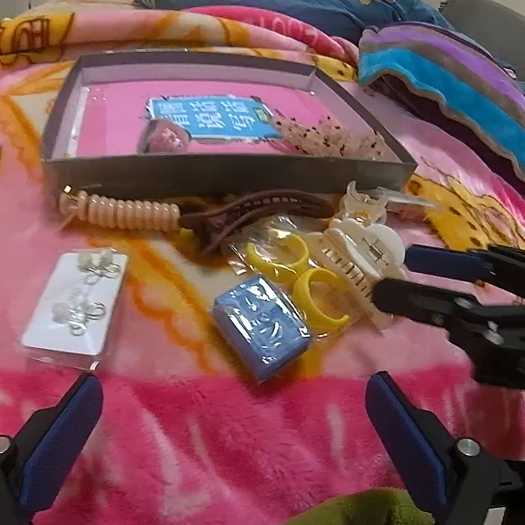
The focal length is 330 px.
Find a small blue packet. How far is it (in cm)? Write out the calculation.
Pixel: (258, 319)
Endpoints: (233, 287), (289, 362)
Span in the image = √((289 − 233)² + (362 − 287)²) = 94 px
Real span ≈ 4.3 cm
Distance = focal length × real span ÷ span in the image = 330 × 4.3 ÷ 94 = 15.1 cm
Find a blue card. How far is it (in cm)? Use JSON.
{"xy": [225, 117], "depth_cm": 29.4}
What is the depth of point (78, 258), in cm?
16.2
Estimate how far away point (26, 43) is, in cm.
30.3
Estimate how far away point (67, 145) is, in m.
0.237
